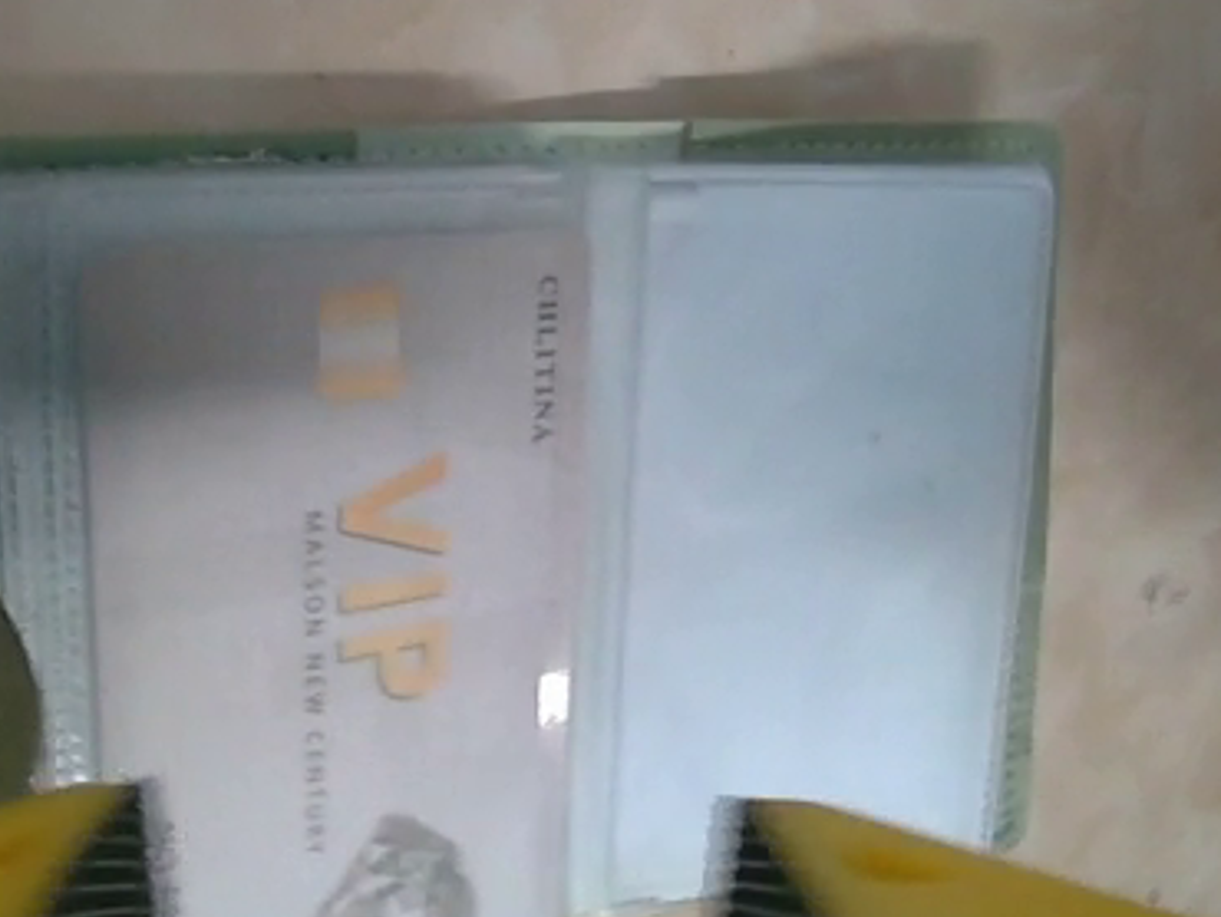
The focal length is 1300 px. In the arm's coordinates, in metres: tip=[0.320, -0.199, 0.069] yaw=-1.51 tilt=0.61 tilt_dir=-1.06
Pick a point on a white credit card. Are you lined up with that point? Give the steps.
White credit card: pixel (331, 423)
Going straight down, the gripper lands at: (207, 650)
Error right in the picture ≈ 0.013 m
Error up in the picture ≈ 0.021 m
Picture right, in the arm's axes = (cos(yaw), sin(yaw)) = (cos(-1.51), sin(-1.51)) = (0.061, -0.998)
Picture up, in the arm's axes = (-sin(yaw), cos(yaw)) = (0.998, 0.061)
Move = error right × picture right + error up × picture up = 0.013 × (0.061, -0.998) + 0.021 × (0.998, 0.061) = (0.022, -0.012) m
Target = tip + move = (0.320, -0.199) + (0.022, -0.012) = (0.342, -0.211) m
Distance to move = √(0.022² + (-0.012)²) = 0.025 m
Lined up (within 0.02 m)? 0.025 ≥ 0.02, so no
